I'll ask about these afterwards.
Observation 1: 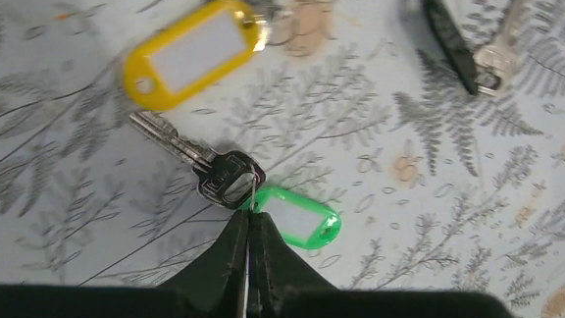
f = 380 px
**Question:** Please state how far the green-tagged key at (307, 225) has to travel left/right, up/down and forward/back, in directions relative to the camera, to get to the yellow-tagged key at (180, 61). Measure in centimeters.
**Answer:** 4.6 centimetres to the left / 5.8 centimetres up / 3.8 centimetres back

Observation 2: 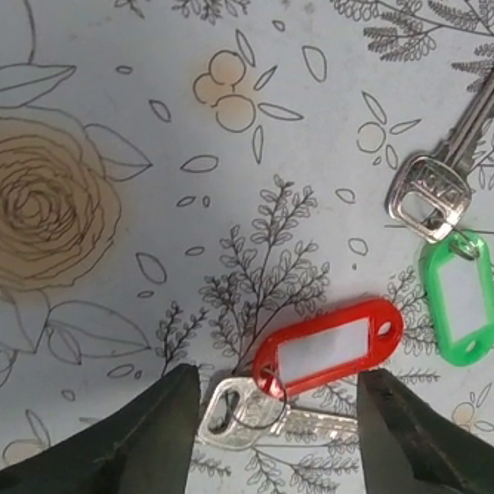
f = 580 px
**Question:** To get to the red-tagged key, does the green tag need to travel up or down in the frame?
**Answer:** down

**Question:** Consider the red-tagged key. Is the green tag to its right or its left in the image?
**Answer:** right

